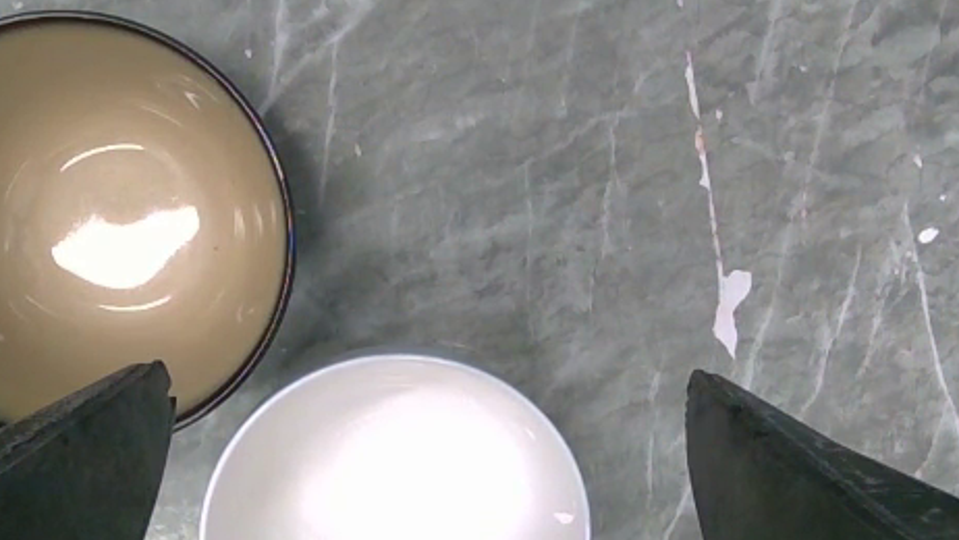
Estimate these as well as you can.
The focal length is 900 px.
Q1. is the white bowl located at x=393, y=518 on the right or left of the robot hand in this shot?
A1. Left

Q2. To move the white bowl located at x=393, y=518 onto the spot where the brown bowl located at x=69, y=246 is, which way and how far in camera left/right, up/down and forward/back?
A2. Left: 10.6 cm, up: 9.6 cm and back: 2.3 cm

